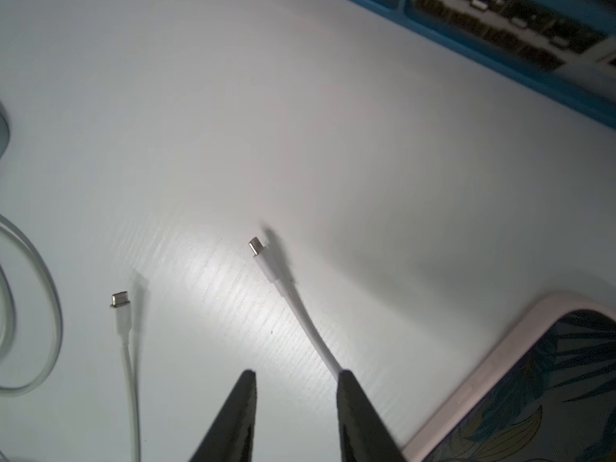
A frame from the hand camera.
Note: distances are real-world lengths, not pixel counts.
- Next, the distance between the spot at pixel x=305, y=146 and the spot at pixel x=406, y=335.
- Around 0.103 m.
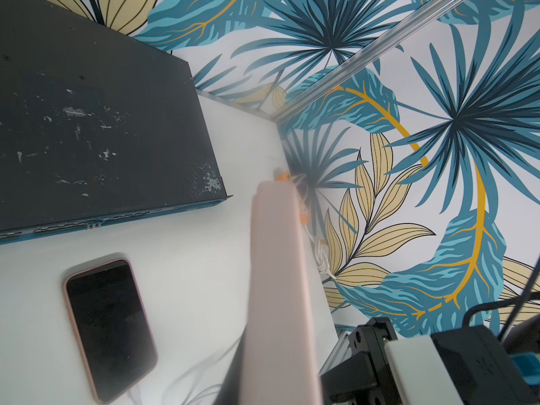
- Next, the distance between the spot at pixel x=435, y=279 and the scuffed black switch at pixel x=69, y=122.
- Around 0.806 m.
